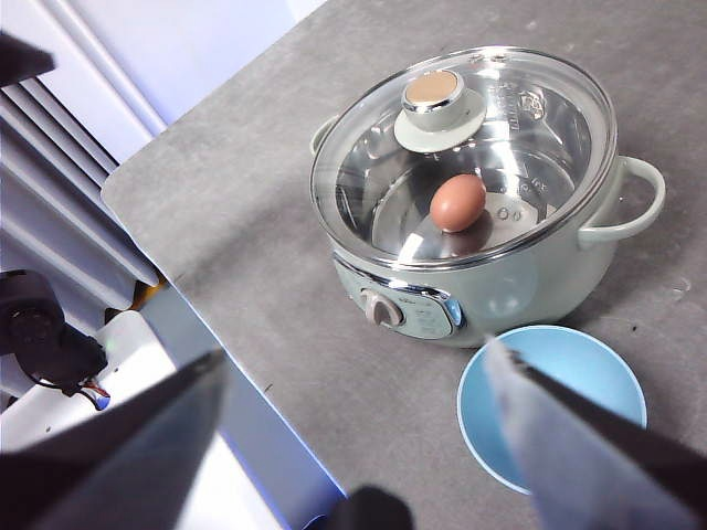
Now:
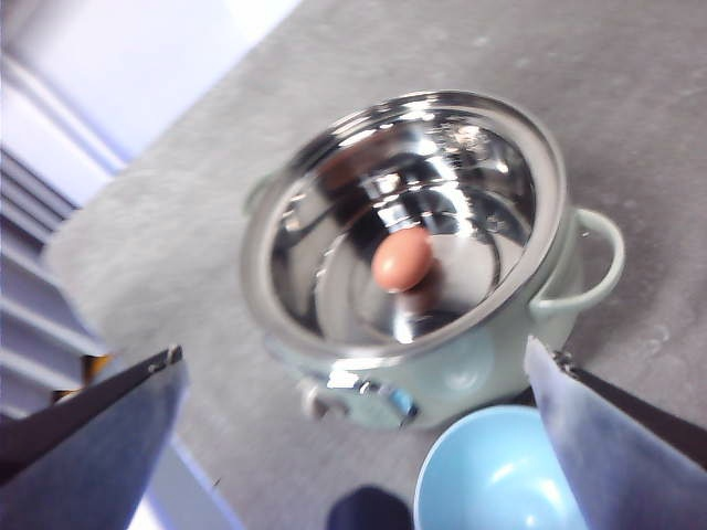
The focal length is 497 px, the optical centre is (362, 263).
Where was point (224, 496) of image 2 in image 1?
[275, 398]
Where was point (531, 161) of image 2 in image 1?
[587, 116]
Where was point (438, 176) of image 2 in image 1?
[494, 135]
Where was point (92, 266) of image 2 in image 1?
[148, 203]
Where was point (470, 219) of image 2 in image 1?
[519, 175]
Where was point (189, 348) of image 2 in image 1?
[243, 276]
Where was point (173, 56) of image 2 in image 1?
[221, 24]
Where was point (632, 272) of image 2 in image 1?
[661, 232]
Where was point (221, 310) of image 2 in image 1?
[273, 247]
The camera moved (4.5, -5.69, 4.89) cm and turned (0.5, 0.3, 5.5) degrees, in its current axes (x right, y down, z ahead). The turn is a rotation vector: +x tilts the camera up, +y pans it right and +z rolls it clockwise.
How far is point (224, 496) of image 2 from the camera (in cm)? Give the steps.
Same point in image 1: (275, 398)
Lens distortion: small
Corrected for the turn = (275, 398) rotated by (-0.5, -0.3, -5.5) degrees = (286, 411)
Disparity in y = 411 − 496 = -85 px
Pixels from centre = 411 − 263 = 148 px
Depth = (focal length × move down − pixels from centre × move ahead) ÷ disparity = (497 × (-5.69) − 148 × 4.89) ÷ (-85) = (-2827.93 − 723.72) ÷ (-85) = -3551.65 ÷ (-85) = 41.8 cm
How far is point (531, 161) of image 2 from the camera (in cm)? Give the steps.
Same point in image 1: (587, 116)
Lens distortion: small
Corrected for the turn = (587, 116) rotated by (-0.5, -0.3, -5.5) degrees = (568, 100)
Disparity in y = 100 − 161 = -61 px
Pixels from centre = 100 − 263 = -163 px
Depth = (focal length × move down − pixels from centre × move ahead) ÷ disparity = (497 × (-5.69) − (-163) × 4.89) ÷ (-61) = (-2827.93 − (-797.07)) ÷ (-61) = -2030.86 ÷ (-61) = 33.3 cm
